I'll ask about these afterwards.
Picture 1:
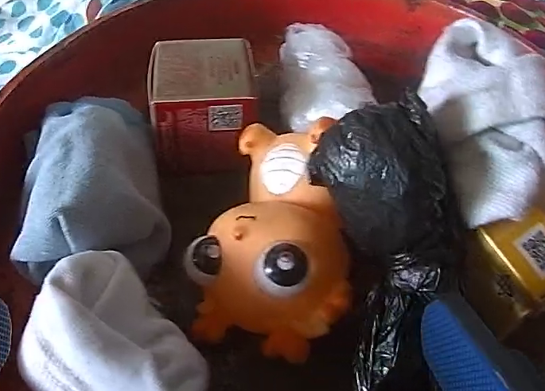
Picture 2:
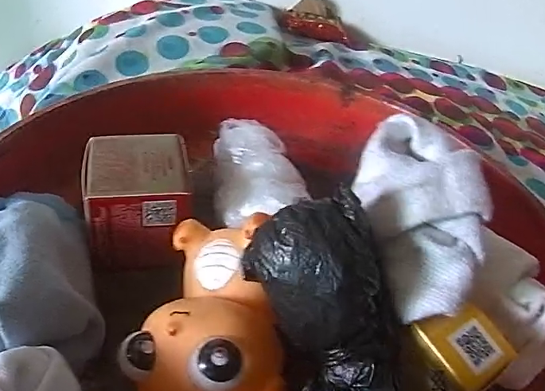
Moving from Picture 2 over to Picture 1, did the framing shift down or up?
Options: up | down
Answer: down
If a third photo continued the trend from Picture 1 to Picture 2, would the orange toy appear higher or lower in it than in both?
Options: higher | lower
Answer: lower
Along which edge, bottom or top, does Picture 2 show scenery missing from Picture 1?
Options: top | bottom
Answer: top
